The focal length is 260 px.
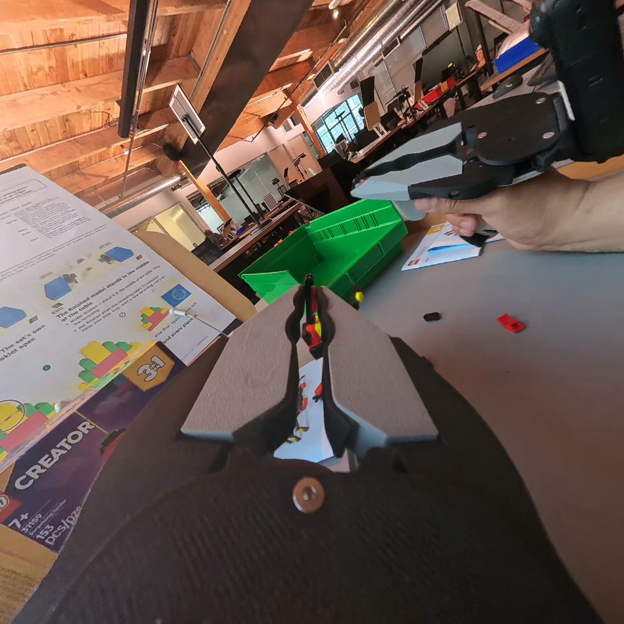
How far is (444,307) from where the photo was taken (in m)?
0.276

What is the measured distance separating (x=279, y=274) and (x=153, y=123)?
650.0 cm

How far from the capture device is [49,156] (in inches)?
159.84

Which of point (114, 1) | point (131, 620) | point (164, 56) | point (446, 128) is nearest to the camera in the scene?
point (131, 620)

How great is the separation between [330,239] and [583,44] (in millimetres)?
468

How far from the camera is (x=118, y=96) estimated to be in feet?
12.035

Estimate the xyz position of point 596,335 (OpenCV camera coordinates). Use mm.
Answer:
(186, 15, 171)

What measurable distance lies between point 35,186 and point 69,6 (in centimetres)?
378.5

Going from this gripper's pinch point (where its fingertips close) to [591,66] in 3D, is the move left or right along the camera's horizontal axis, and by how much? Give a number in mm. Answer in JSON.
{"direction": "right", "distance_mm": 153}

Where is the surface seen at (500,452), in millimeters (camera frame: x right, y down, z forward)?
(44, 33, 60)

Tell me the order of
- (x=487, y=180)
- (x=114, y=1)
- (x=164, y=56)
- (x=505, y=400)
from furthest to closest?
1. (x=164, y=56)
2. (x=114, y=1)
3. (x=487, y=180)
4. (x=505, y=400)

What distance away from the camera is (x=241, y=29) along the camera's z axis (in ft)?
11.848

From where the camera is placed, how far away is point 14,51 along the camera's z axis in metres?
2.586

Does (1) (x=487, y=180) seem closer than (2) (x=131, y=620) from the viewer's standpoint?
No

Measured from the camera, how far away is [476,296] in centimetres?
26.3

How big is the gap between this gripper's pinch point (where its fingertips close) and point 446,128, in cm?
20.5

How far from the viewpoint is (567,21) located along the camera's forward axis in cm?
13.1

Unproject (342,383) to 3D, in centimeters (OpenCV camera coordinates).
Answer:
(0.9, 2.1, 7.7)

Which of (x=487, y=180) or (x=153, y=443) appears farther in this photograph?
(x=487, y=180)

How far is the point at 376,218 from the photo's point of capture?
45.6 centimetres

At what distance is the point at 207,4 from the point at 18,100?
2511 mm

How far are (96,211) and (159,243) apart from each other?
10.5 centimetres

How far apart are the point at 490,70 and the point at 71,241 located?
14.135 feet

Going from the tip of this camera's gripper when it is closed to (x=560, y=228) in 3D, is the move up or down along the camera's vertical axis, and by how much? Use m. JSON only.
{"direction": "up", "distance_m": 0.054}

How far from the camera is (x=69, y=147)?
420.5 cm

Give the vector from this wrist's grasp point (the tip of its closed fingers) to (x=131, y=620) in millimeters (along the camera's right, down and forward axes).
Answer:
(-25, 58, -115)

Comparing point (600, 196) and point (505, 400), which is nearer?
point (505, 400)
